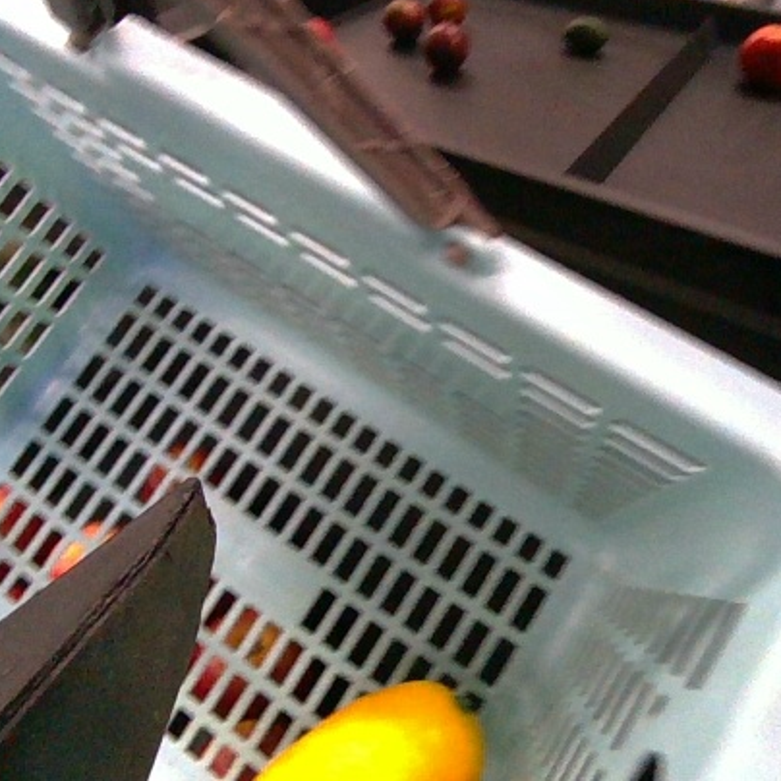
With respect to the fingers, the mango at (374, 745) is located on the left.
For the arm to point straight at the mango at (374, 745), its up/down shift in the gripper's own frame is 222 mm down.
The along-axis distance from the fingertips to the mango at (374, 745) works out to 101 mm.
